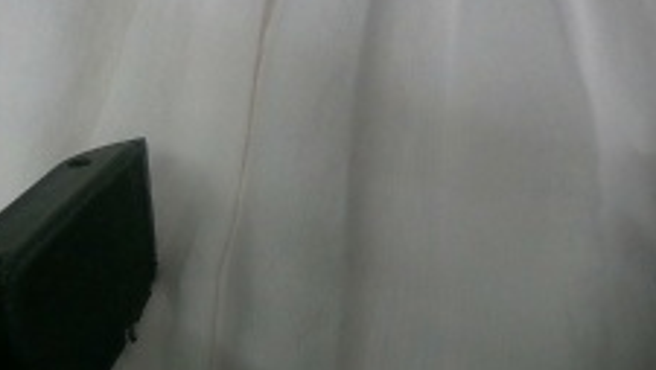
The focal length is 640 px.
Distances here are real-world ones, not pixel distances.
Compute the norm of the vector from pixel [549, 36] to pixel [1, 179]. Looks like 10.4 cm.
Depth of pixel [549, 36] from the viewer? Its depth is about 12.3 cm.
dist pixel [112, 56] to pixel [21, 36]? It comes to 3.0 cm.
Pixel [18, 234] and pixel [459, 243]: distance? Roughly 6.3 cm.
